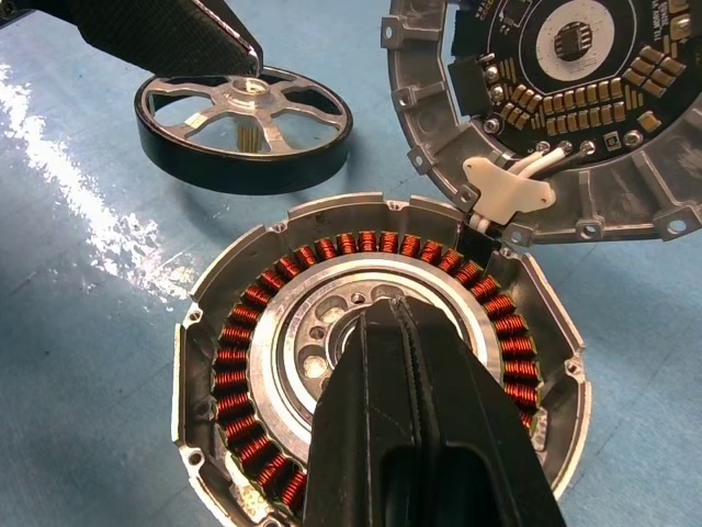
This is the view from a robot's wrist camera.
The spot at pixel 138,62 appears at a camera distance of 10.9 centimeters.
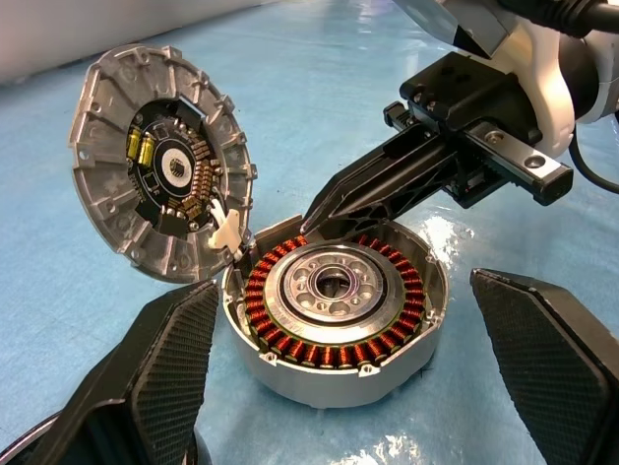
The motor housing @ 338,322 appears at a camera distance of 15.2 centimeters.
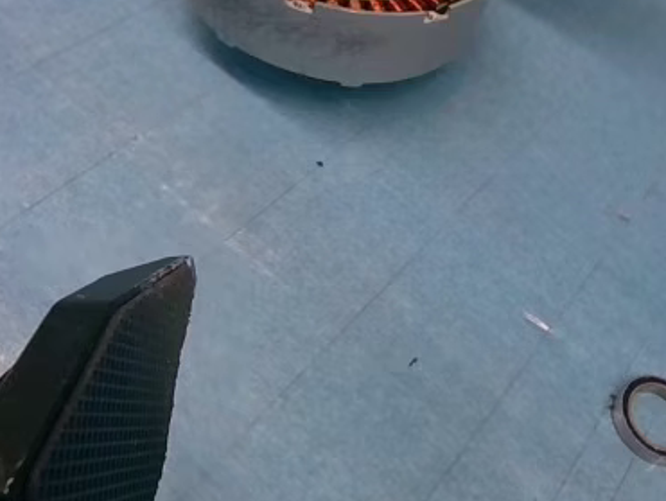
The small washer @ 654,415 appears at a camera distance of 18.8 centimeters.
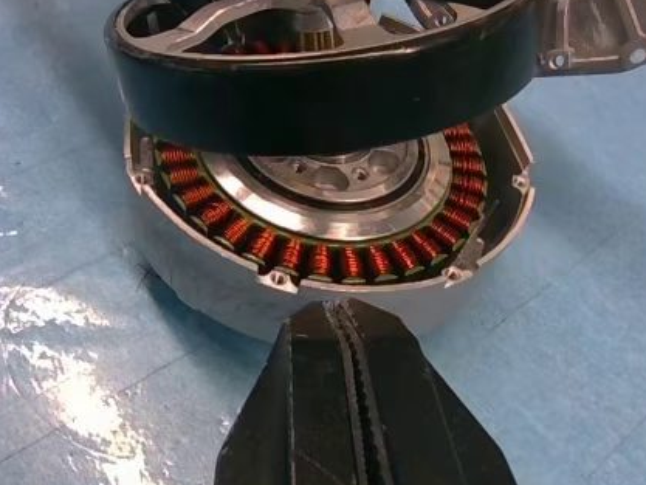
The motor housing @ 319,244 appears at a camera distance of 13.1 centimeters.
